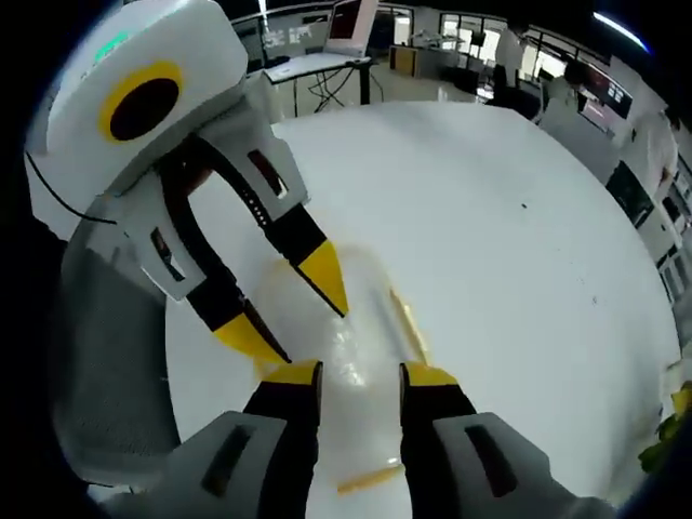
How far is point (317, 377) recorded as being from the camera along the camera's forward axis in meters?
0.09

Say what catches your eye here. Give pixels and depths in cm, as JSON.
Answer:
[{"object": "container", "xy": [358, 335], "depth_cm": 21.6}, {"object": "latch", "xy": [409, 320], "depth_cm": 22.2}]

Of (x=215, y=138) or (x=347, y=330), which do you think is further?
(x=347, y=330)

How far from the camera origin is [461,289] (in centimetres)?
23.8

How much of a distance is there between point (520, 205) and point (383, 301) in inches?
11.89

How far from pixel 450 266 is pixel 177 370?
1.160 ft

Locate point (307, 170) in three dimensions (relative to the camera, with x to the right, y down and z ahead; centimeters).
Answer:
(-8.1, -16.0, 36.8)

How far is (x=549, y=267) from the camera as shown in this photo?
0.24 meters

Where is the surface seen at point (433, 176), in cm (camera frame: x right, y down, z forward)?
(13.1, -14.4, 34.8)

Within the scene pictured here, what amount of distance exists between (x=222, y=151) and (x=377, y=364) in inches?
8.03

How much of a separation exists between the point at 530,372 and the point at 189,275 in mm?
307

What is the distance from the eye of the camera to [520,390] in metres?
0.17

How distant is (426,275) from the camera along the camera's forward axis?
250 millimetres

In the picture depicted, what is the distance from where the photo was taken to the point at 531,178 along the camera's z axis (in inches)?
14.24

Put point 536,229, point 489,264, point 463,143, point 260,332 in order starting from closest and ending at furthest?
1. point 260,332
2. point 489,264
3. point 536,229
4. point 463,143

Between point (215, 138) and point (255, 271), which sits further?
point (255, 271)

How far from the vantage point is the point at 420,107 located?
552 mm

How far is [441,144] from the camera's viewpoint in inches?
16.32
